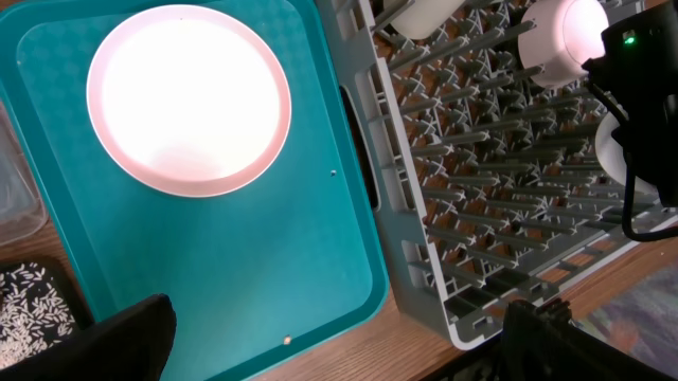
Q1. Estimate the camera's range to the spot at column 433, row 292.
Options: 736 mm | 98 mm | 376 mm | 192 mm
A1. 376 mm

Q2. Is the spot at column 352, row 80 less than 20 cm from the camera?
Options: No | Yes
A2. No

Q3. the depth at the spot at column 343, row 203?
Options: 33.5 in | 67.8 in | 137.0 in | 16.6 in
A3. 16.6 in

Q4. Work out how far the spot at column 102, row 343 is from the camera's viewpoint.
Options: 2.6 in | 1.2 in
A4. 2.6 in

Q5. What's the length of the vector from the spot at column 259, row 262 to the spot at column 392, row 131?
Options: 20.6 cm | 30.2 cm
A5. 20.6 cm

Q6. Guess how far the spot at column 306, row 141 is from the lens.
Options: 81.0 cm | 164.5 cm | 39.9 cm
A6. 39.9 cm

